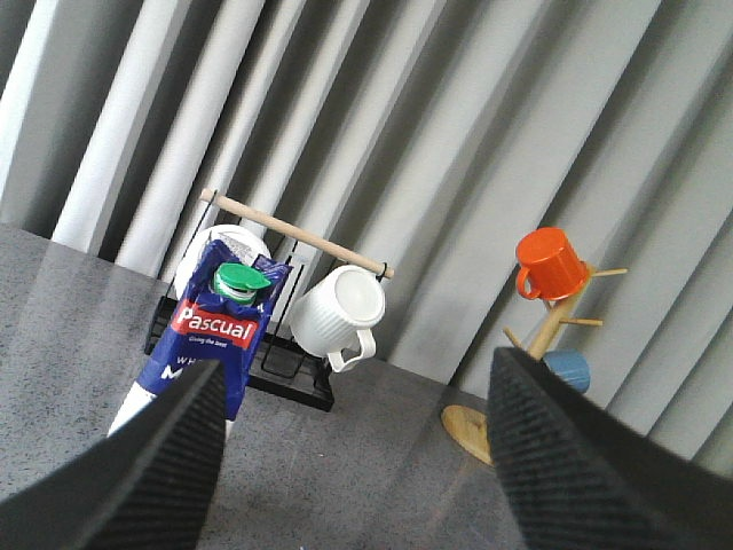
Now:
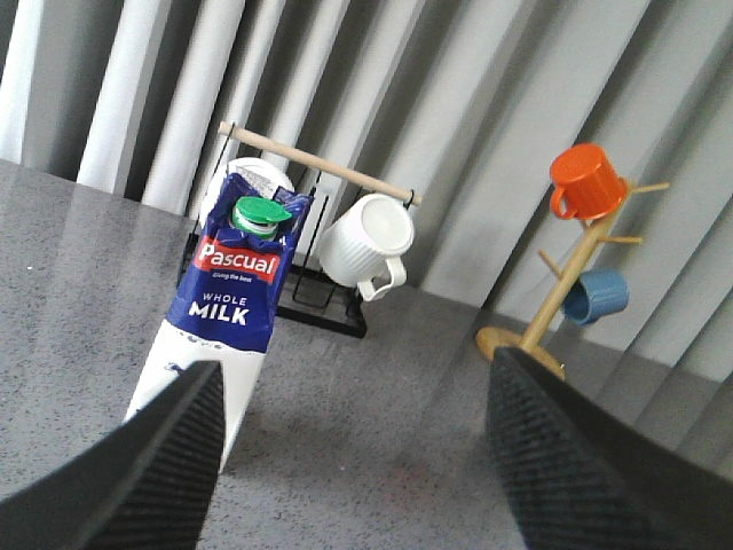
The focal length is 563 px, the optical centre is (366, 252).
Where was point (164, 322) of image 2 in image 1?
[134, 385]
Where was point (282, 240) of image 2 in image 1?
[260, 306]
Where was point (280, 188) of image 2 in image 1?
[260, 256]
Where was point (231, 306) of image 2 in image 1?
hidden
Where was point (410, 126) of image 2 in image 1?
[385, 203]
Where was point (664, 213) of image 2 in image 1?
[624, 298]
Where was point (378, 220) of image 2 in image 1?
[351, 291]
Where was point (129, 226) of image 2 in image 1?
[101, 286]
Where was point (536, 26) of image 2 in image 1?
[505, 120]
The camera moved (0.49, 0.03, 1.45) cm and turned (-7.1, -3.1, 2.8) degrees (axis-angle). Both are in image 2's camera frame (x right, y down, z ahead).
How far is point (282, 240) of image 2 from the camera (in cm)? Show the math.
Match in image 1: (260, 306)
Lens distortion: small
Corrected for the turn = (260, 306) rotated by (7.1, 3.1, -2.8) degrees = (293, 240)
Disparity in x = 293 - 282 = 11 px
Pixels from centre = 293 - 366 = -73 px
Depth = (focal length × move right - pixels from centre × move ahead) / disparity = (563 × 0.49 - (-73) × 1.45) / 11 = (275.87 - (-105.85)) / 11 = 381.72 / 11 = 34.7 cm
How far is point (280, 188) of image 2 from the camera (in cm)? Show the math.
Match in image 1: (260, 256)
Lens distortion: small
Corrected for the turn = (260, 256) rotated by (7.1, 3.1, -2.8) degrees = (289, 191)
Disparity in x = 289 - 280 = 9 px, too small to triangulate
Estimated depth ≈ 39.7 cm
